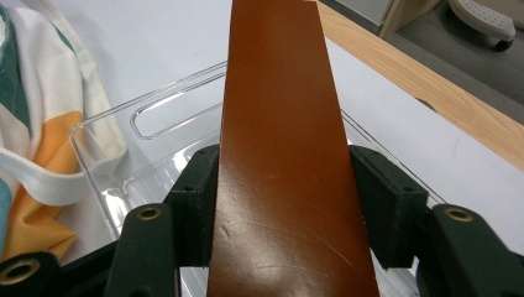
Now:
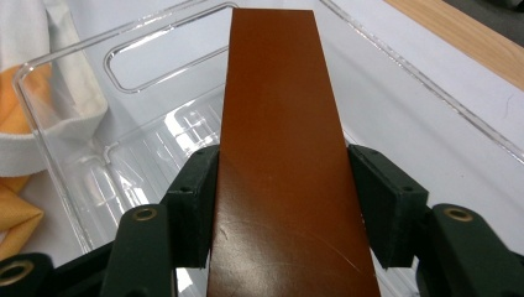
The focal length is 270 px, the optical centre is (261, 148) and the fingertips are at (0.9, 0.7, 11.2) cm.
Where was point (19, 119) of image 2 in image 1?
[61, 160]
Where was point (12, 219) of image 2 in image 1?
[54, 239]
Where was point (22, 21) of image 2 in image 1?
[63, 81]
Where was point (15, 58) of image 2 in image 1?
[57, 110]
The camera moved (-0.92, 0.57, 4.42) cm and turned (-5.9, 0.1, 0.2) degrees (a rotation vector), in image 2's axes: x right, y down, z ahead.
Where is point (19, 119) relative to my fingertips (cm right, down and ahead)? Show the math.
Same point in image 1: (61, 160)
Lens distortion: small
With the camera's turn undone = (61, 160) rotated by (5.9, -0.1, -0.2) degrees = (60, 133)
Shift in x = 60 - 19 = 41 px
Pixels from centre = 60 - 261 = -201 px
Depth = (focal length × move right - pixels from centre × move ahead) / shift = (270 × (-0.92) - (-201) × 4.42) / 41 = (-248.4 - (-888.42)) / 41 = 640.02 / 41 = 15.6 cm
Right of the camera ≈ -14.2 cm
Down from the camera ≈ -1.7 cm
Offset = (right, down, depth) - fingertips = (-14.2, -1.7, 15.6) - (0.9, 0.7, 11.2) = (-15.1, -2.4, 4.4) cm
Between the fingers? no
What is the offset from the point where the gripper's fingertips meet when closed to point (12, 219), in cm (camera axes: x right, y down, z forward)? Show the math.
Same point in image 1: (54, 239)
Lens distortion: small
With the camera's turn undone = (54, 239) rotated by (5.9, -0.1, -0.2) degrees = (59, 210)
Shift in x = 59 - 12 = 47 px
Pixels from centre = 59 - 261 = -202 px
Depth = (focal length × move right - pixels from centre × move ahead) / shift = (270 × (-0.92) - (-202) × 4.42) / 47 = (-248.4 - (-892.84)) / 47 = 644.44 / 47 = 13.7 cm
Right of the camera = (x - centre x) × depth / focal length = (12 - 261) × 13.7 / 270 = -12.6 cm
Down from the camera = (y - centre y) × depth / focal length = (219 - 148) × 13.7 / 270 = 3.6 cm
Offset = (right, down, depth) - fingertips = (-12.6, 3.6, 13.7) - (0.9, 0.7, 11.2) = (-13.5, 2.9, 2.5) cm
Between the fingers? no
